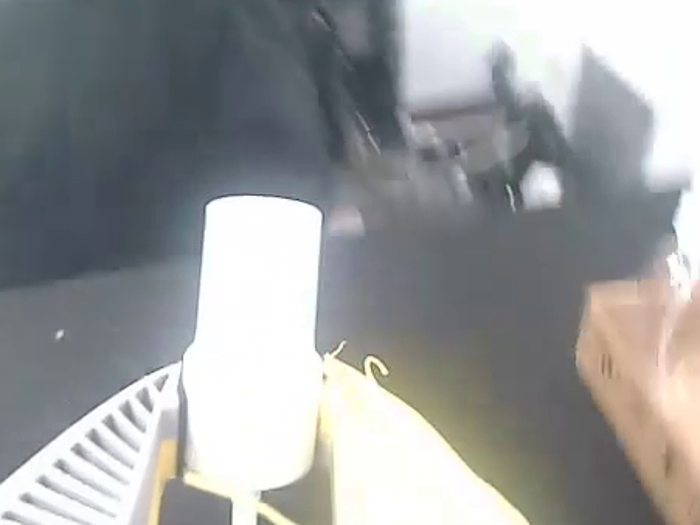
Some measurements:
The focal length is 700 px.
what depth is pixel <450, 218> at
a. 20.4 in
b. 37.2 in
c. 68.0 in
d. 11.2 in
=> a
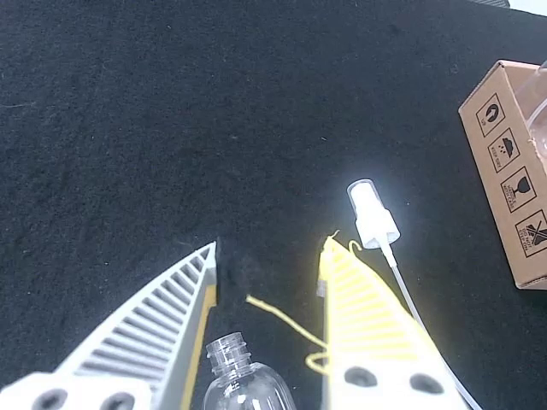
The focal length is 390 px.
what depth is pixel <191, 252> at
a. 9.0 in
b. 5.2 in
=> a
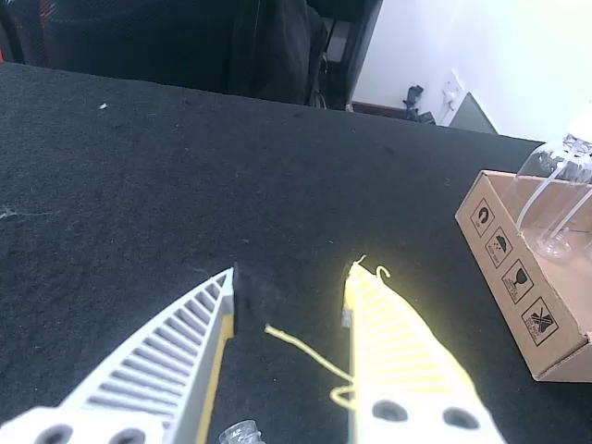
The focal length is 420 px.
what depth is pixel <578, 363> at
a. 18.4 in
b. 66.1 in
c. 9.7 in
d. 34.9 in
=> c
